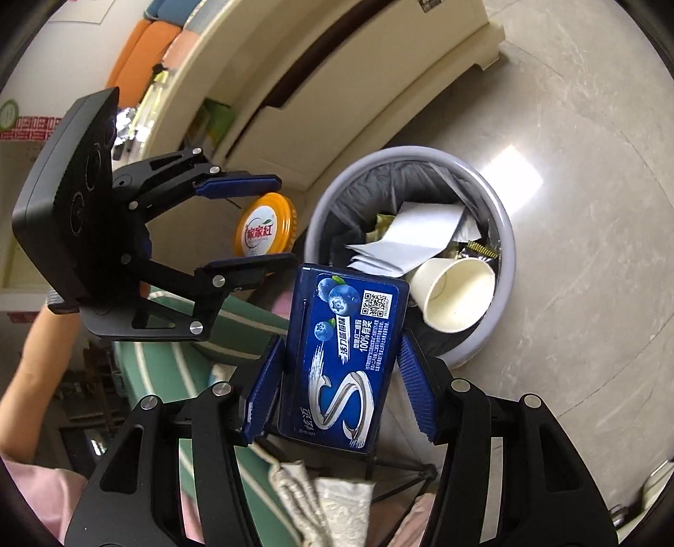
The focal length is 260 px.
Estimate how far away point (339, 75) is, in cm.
29.2
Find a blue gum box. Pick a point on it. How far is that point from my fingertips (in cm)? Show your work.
Where the fingertips would meet: at (342, 345), depth ≈ 12.9 cm
Blue gum box: at (341, 358), depth ≈ 10.3 cm
Ahead = object depth - fingertip depth = 10.3 - 12.9 = -2.6 cm
Right of the fingertips ≈ 0.0 cm
Down from the fingertips ≈ -0.2 cm
Distance = √(ahead² + right² + down²) = √((-2.6)² + 0.0² + (-0.2)²) = 2.6 cm
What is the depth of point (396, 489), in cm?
43.5
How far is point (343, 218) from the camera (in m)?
0.317
